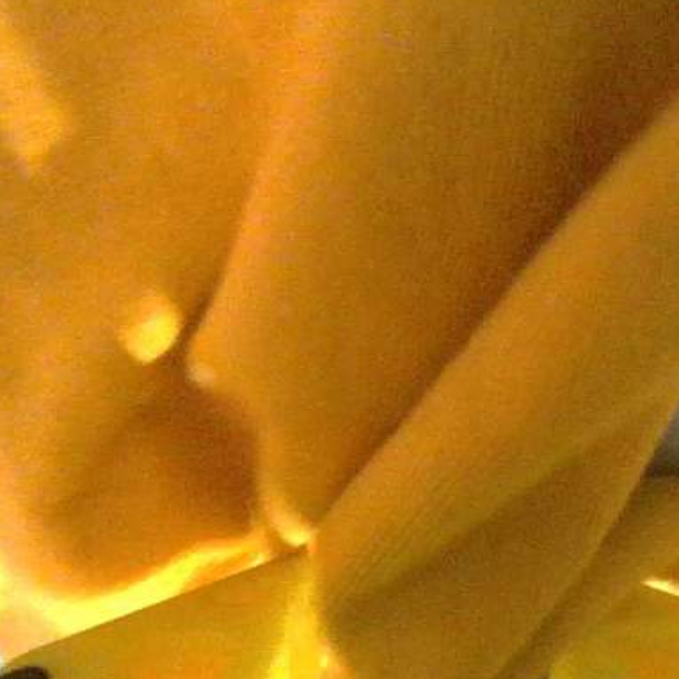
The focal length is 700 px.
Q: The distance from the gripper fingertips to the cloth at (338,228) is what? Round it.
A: 5 cm
